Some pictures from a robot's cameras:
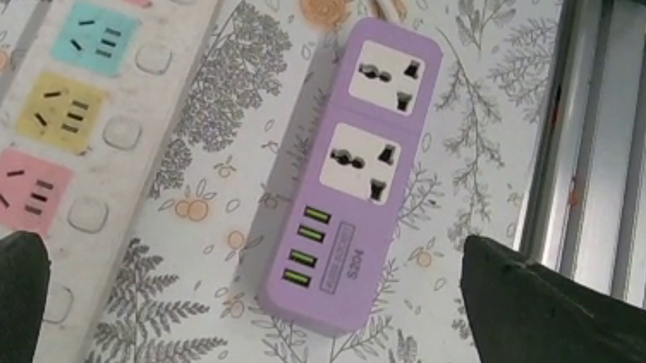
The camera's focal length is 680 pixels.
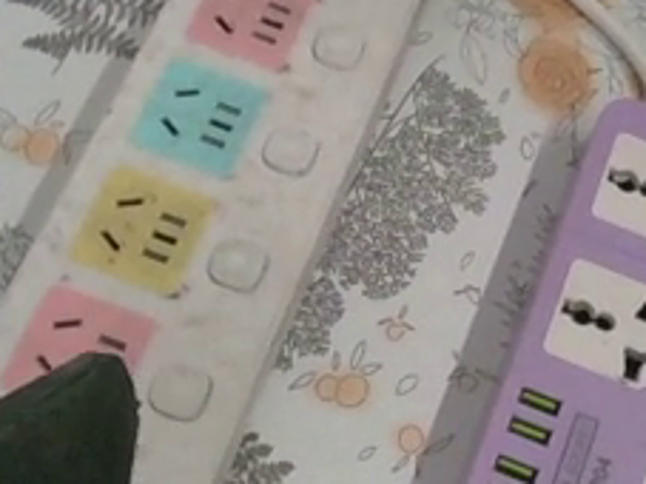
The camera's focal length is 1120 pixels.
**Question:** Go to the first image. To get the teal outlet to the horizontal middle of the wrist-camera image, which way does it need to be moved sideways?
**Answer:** Right.

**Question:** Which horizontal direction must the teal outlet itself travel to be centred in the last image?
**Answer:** Right.

